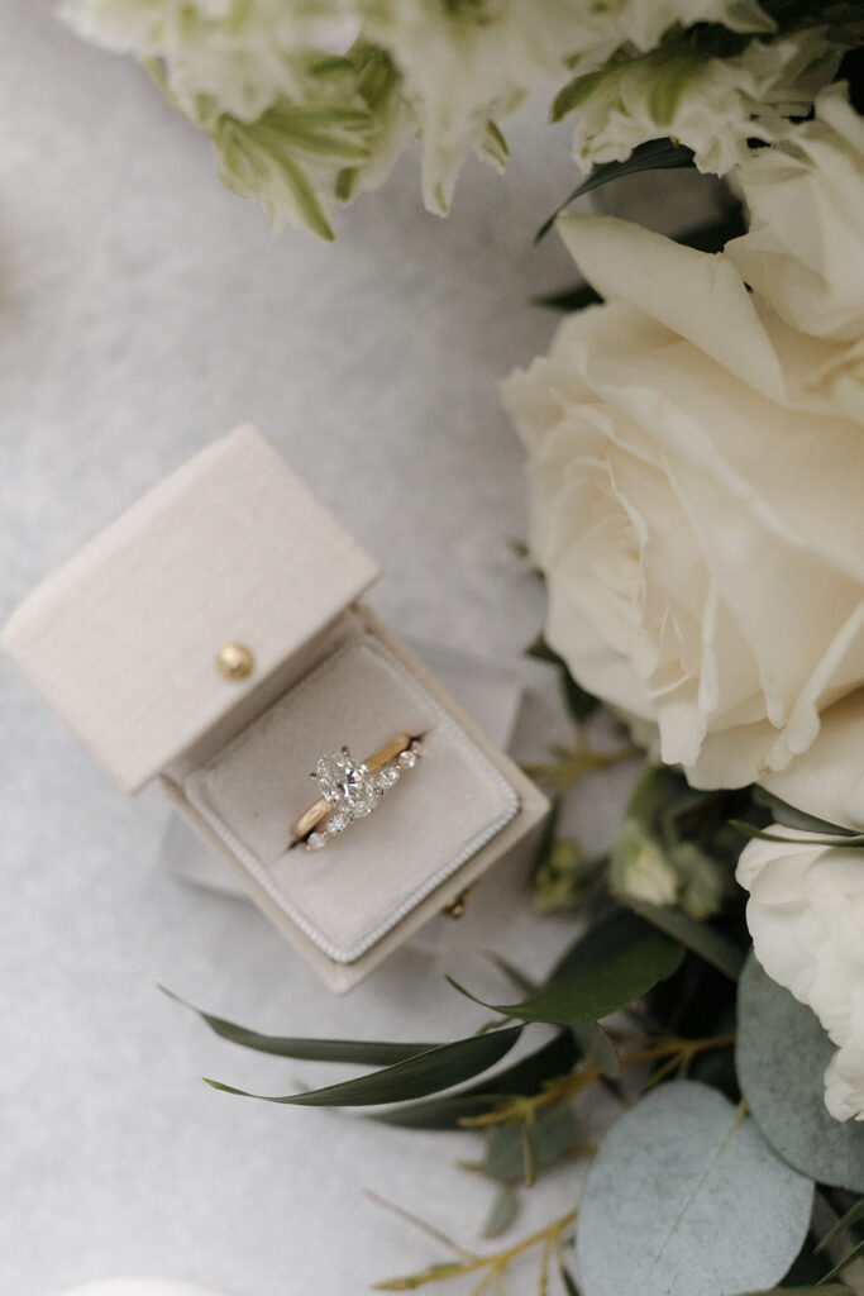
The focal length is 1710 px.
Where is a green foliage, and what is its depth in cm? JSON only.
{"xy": [404, 1073], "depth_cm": 21.8}
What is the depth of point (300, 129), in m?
0.163
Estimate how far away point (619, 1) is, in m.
0.164
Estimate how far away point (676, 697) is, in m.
0.208
